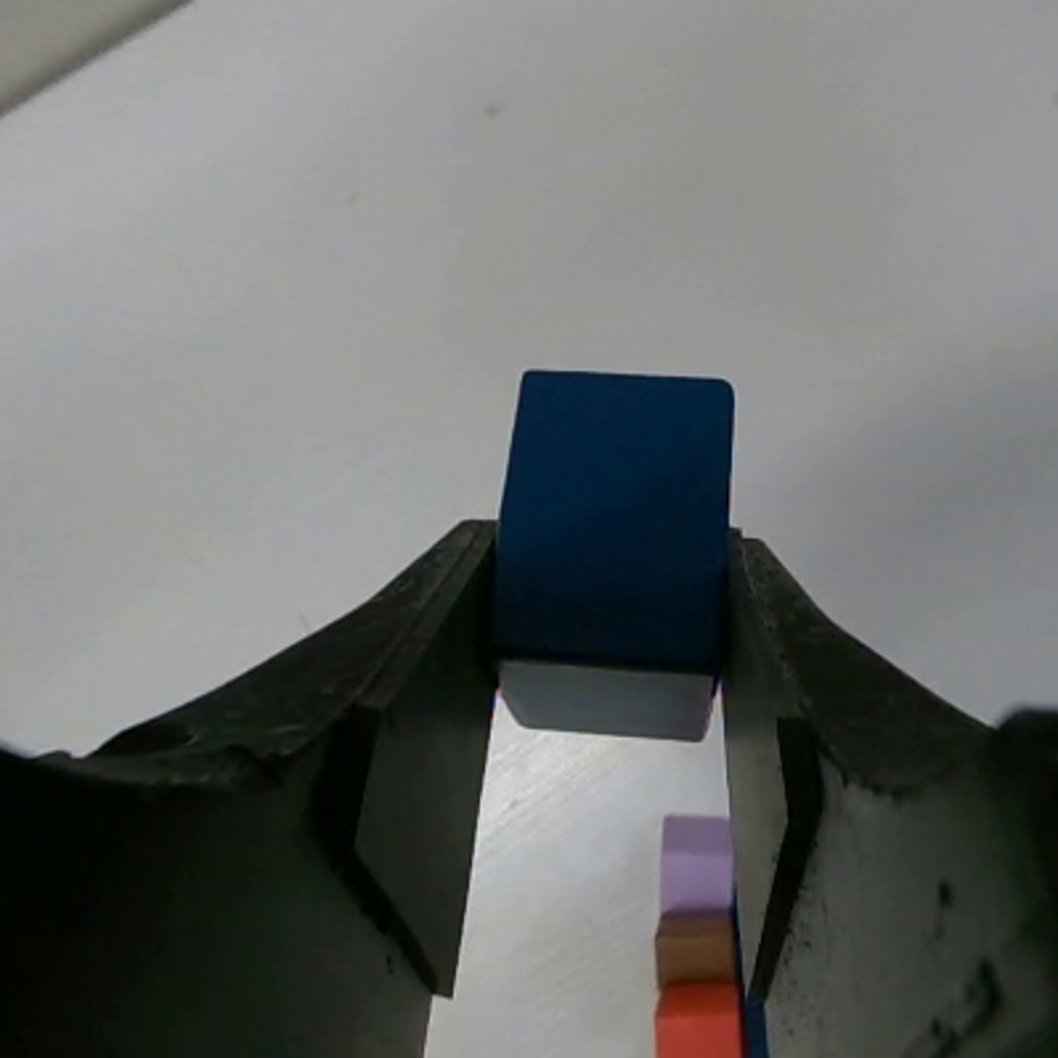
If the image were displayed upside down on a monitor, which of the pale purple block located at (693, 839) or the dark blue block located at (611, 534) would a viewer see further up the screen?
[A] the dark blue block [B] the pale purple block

[B]

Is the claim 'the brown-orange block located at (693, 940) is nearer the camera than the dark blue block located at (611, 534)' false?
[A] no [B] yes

[B]

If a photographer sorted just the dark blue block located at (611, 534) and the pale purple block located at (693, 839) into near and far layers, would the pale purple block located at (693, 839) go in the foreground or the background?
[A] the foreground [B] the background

[B]

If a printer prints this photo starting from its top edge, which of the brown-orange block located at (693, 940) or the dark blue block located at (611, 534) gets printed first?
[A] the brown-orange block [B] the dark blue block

[B]

